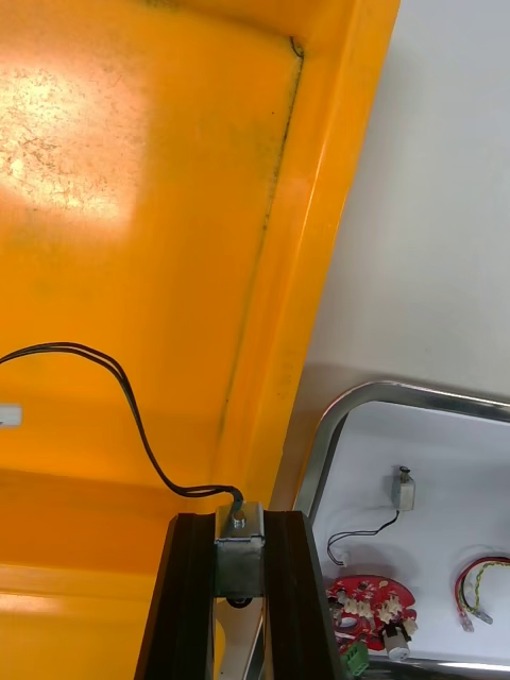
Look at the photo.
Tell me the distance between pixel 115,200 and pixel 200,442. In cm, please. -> Straight line: 15.1 cm.
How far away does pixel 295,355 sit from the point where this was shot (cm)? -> It's 18.3 cm away.
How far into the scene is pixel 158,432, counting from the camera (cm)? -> It's about 25.7 cm away.
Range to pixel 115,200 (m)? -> Depth: 0.222 m.
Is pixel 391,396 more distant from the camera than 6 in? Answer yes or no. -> yes
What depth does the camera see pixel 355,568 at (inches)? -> Somewhere near 11.7 in.
